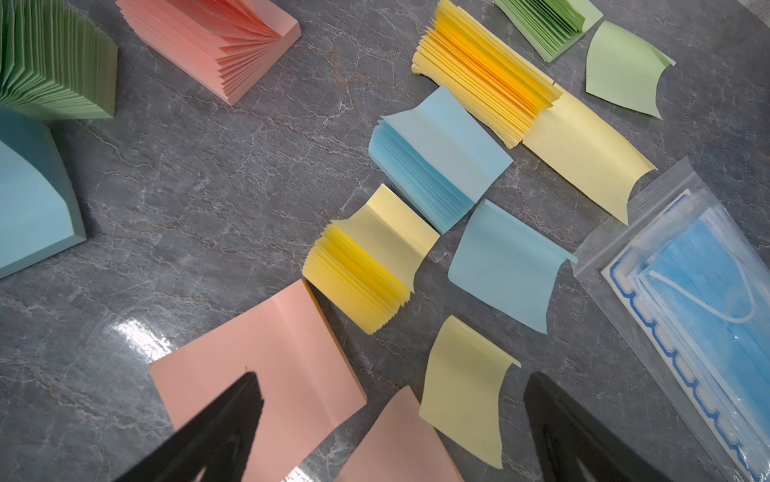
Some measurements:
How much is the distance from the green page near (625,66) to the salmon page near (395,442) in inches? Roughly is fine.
15 inches.
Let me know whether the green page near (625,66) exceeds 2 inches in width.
Yes.
